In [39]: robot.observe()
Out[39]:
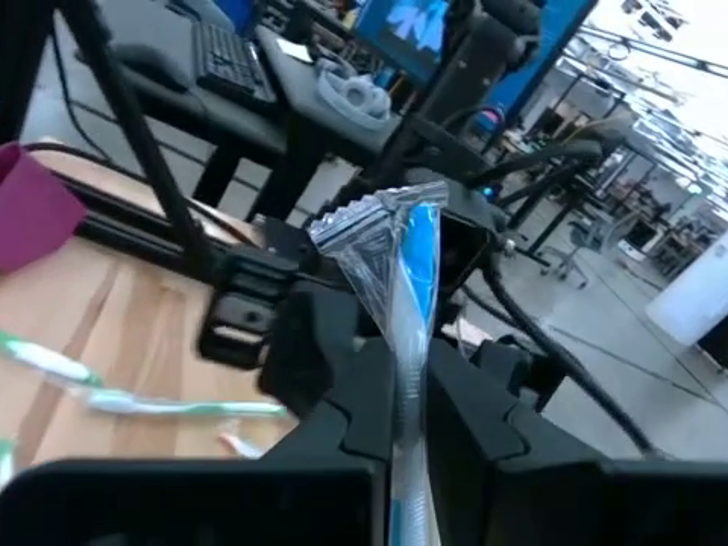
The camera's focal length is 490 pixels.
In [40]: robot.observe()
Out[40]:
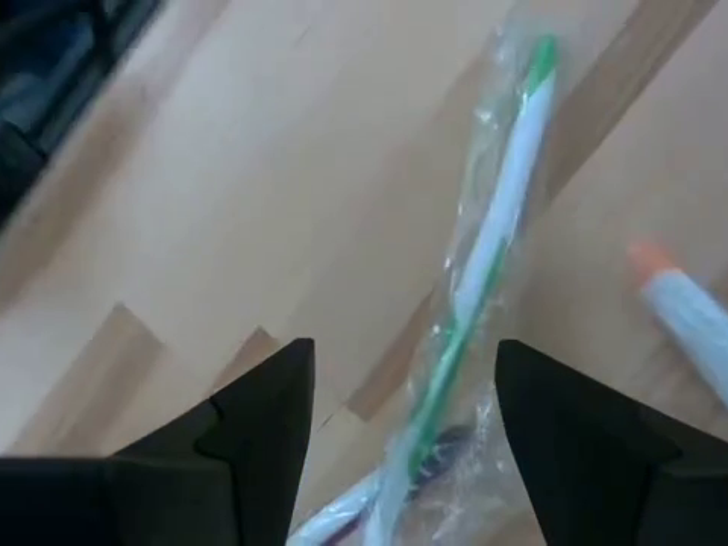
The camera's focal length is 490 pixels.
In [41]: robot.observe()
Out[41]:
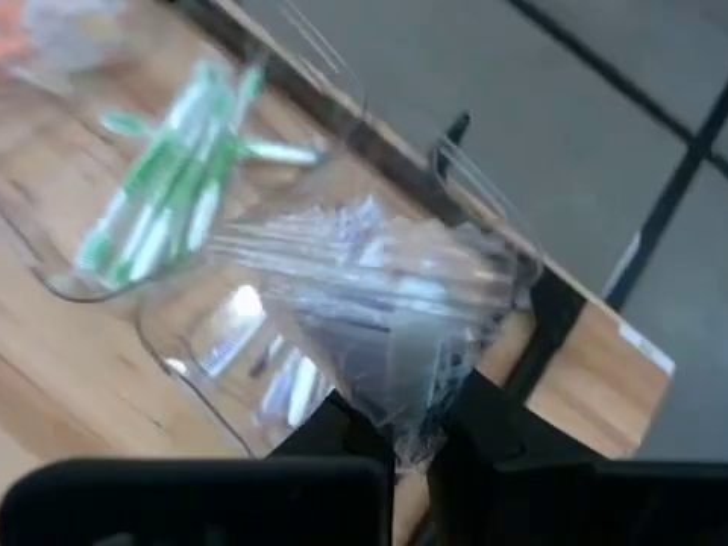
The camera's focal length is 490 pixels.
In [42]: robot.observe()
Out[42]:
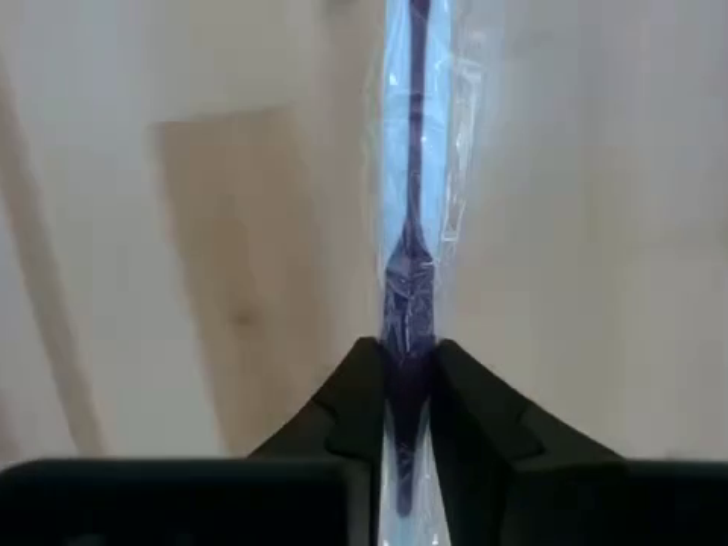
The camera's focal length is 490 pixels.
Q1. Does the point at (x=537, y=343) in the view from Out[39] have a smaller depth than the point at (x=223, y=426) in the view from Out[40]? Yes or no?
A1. No

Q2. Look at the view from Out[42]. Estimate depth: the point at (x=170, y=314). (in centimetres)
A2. 13.6 centimeters

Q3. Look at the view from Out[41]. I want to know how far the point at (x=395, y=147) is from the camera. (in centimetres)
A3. 46.8 centimeters

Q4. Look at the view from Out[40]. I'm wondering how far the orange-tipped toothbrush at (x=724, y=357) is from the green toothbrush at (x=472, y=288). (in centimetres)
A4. 6.2 centimeters

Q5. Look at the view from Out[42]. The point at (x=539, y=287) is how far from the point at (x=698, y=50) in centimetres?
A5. 7.8 centimeters

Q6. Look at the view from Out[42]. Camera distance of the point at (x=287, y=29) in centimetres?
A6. 12.4 centimeters

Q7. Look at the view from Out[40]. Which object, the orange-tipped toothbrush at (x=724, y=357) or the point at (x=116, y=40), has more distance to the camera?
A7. The point at (x=116, y=40)

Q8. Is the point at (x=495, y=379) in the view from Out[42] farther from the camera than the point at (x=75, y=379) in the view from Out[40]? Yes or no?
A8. No

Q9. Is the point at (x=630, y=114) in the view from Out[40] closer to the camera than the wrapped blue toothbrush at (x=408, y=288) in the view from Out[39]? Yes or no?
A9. No

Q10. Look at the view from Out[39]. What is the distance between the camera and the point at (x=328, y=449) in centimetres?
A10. 6.0 centimeters

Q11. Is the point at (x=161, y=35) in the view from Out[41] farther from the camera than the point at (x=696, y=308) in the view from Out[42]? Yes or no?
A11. Yes

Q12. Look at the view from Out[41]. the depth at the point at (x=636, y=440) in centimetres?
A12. 45.7 centimeters

